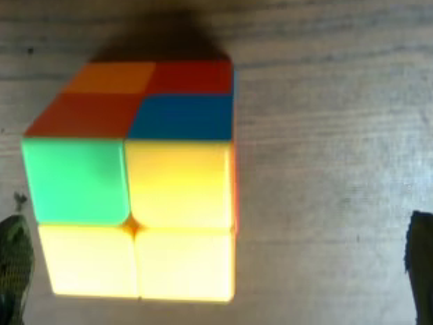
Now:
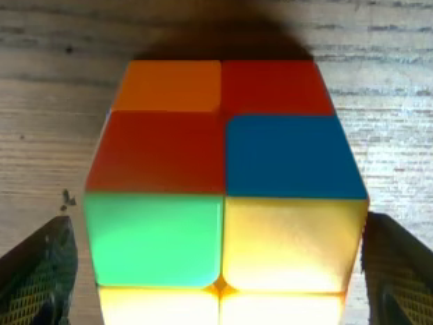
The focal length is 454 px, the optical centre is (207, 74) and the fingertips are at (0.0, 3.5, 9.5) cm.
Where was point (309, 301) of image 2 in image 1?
[206, 237]
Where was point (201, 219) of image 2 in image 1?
[108, 159]
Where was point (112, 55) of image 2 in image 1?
[63, 51]
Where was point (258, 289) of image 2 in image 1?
[162, 226]
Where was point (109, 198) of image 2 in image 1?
[39, 142]
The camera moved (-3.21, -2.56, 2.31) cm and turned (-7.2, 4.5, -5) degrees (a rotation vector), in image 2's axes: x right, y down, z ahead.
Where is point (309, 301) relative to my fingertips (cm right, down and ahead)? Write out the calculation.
In image 1: (206, 237)
Lens distortion: small
With the camera's turn undone = (206, 237) rotated by (7.2, -4.5, 5) degrees = (160, 173)
Shift in x = 160 - 309 = -149 px
Pixels from centre = 160 - 207 = -47 px
Depth = (focal length * move right - pixels from centre * move ahead) / shift = (454 * (-3.21) - (-47) * 2.31) / (-149) = (-1457.34 - (-108.57)) / (-149) = -1348.77 / (-149) = 9.1 cm
Right of the camera = (x - centre x) * depth / focal length = (309 - 207) * 9.1 / 454 = 2.0 cm
Down from the camera = (y - centre y) * depth / focal length = (301 - 74) * 9.1 / 454 = 4.5 cm
Offset = (right, down, depth) - fingertips = (2.0, 4.5, 9.1) - (0.0, 3.5, 9.5) = (2.0, 1.0, -0.4) cm
Between the fingers? maybe
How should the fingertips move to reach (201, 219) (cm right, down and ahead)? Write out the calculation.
In image 1: (108, 159)
Lens distortion: small
With the camera's turn undone = (108, 159) rotated by (7.2, -4.5, 5) degrees = (67, 92)
Shift in x = 67 - 201 = -134 px
Pixels from centre = 67 - 207 = -140 px
Depth = (focal length * move right - pixels from centre * move ahead) / shift = (454 * (-3.21) - (-140) * 2.31) / (-134) = (-1457.34 - (-323.4)) / (-134) = -1133.94 / (-134) = 8.5 cm
Right of the camera = (x - centre x) * depth / focal length = (201 - 207) * 8.5 / 454 = -0.1 cm
Down from the camera = (y - centre y) * depth / focal length = (219 - 74) * 8.5 / 454 = 2.7 cm
Offset = (right, down, depth) - fingertips = (-0.1, 2.7, 8.5) - (0.0, 3.5, 9.5) = (-0.1, -0.8, -1.0) cm
Between the fingers? maybe
